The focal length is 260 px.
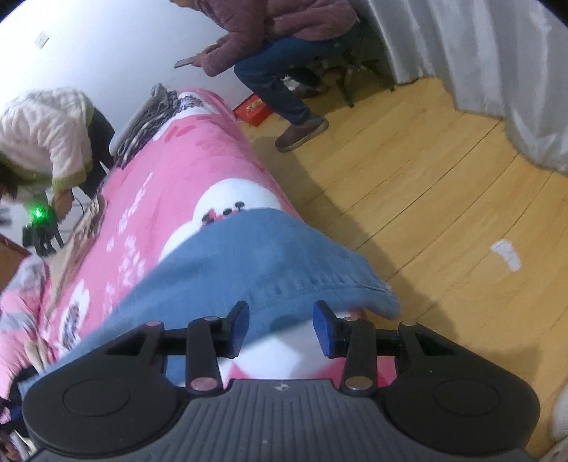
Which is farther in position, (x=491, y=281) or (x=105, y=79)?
(x=105, y=79)

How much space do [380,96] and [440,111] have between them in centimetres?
30.9

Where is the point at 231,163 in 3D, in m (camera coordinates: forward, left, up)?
(0.353, 0.072, 0.112)

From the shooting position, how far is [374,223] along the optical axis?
29.43 inches

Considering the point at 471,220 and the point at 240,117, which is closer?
the point at 471,220

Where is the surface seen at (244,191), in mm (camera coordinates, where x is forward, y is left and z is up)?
(299, 44, 60)

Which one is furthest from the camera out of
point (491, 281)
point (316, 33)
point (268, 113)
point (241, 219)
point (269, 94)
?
point (268, 113)

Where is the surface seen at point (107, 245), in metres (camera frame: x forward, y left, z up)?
(0.482, 0.380, -0.004)

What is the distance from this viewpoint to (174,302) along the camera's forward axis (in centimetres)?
24.6

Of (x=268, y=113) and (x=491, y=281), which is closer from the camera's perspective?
(x=491, y=281)

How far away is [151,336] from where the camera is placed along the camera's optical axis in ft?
0.254

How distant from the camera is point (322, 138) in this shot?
105.4 centimetres

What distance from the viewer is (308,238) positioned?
249 mm

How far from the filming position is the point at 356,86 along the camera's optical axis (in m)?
1.114

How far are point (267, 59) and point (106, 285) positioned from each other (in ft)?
2.893

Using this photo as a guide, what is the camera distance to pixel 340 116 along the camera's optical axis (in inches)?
41.68

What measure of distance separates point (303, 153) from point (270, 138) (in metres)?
0.291

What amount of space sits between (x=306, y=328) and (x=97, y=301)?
16.79 inches

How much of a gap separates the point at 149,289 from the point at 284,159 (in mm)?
959

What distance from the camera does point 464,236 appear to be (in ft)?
1.890

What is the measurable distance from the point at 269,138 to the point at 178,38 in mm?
794

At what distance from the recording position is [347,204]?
2.728 ft

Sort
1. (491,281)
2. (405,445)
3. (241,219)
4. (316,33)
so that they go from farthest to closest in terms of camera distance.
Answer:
(316,33) → (491,281) → (241,219) → (405,445)
